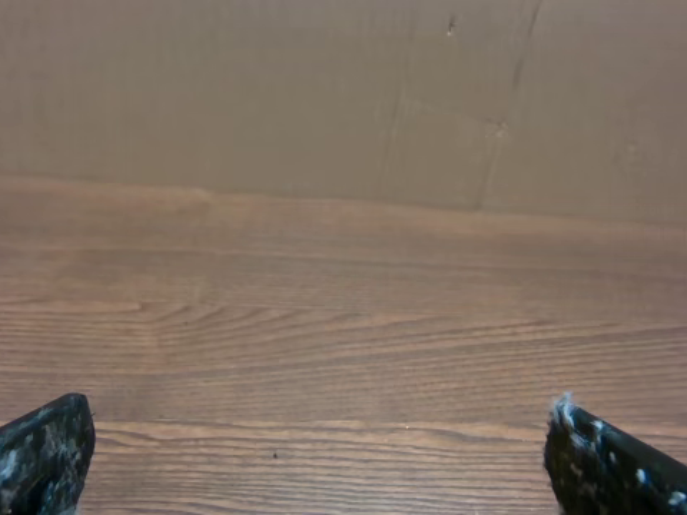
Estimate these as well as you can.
Which lies at a shorter distance from the camera: the point at (264, 258) or the point at (252, 163)? Answer in a sentence. It looks like the point at (264, 258) is nearer.
What's the depth of the point at (357, 278) in this frame? Round it. Answer in a sentence. The camera is 46 cm from the point at (357, 278).
Check: the point at (351, 253) nearer than 30 cm to camera? Return a boolean. false
The point at (284, 173) and the point at (46, 228): which of them is farther from the lens? Answer in a sentence. The farther one is the point at (284, 173).
camera to the point at (534, 352) distance pls
Round it. Answer in a sentence. I'd say 40 cm.
